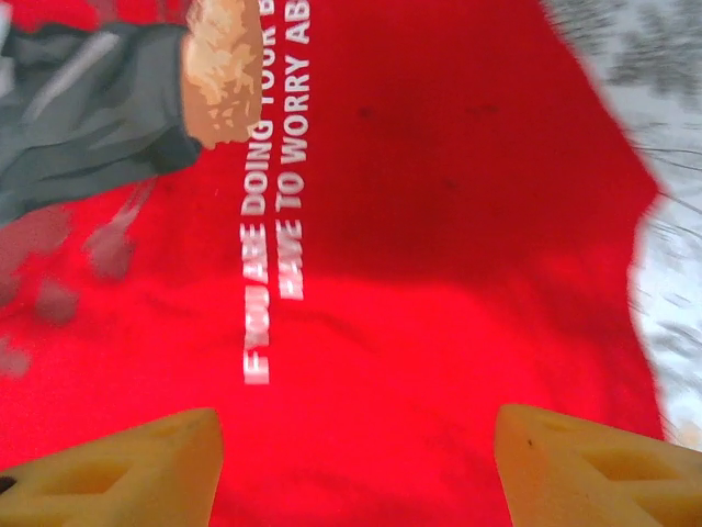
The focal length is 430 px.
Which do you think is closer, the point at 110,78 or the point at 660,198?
the point at 110,78

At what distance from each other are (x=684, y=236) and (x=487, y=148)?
0.093 meters

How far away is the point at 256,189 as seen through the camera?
159mm

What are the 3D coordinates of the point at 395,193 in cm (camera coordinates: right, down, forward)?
(1.6, -2.6, 16.4)

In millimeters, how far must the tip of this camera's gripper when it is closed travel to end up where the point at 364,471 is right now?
86

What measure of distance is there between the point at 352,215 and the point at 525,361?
0.088 meters

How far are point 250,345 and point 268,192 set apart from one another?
5.8cm

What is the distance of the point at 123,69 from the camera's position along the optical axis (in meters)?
0.154

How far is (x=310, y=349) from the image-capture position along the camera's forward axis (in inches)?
6.45

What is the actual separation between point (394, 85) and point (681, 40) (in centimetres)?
11.6

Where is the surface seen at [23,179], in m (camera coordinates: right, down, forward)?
(-0.121, -0.031, 0.155)

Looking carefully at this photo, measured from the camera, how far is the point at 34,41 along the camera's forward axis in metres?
0.151

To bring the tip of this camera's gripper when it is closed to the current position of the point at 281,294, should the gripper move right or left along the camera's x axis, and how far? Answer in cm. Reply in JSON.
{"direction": "left", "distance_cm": 2.9}

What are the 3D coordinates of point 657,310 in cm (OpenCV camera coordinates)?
(12.8, 2.0, 17.9)

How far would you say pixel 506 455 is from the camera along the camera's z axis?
0.292 ft

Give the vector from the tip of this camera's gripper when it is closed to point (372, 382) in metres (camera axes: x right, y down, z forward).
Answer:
(0.006, 0.011, 0.072)

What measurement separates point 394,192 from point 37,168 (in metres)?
0.132

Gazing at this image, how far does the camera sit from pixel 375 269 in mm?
164

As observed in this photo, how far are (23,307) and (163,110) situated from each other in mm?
93

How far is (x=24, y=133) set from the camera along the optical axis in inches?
6.04

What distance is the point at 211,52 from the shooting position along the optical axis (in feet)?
0.512

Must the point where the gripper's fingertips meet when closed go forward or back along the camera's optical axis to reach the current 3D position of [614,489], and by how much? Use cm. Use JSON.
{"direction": "back", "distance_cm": 3.5}

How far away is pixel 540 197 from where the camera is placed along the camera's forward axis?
168 millimetres
